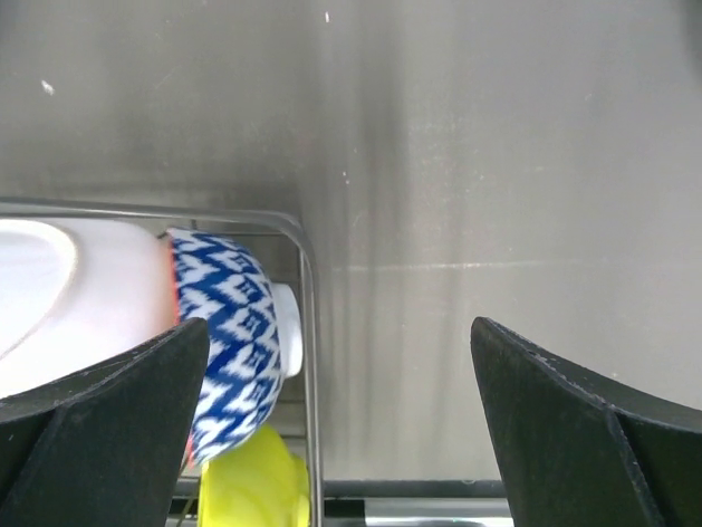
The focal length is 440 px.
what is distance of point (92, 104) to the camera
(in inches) Depth: 10.1 in.
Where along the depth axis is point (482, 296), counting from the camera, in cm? Roughly 28.6 cm.
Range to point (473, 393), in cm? Looks like 31.3 cm.
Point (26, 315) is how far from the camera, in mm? The depth is 161 mm.
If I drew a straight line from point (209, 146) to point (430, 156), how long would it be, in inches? I get 5.2 in.
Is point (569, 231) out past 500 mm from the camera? No
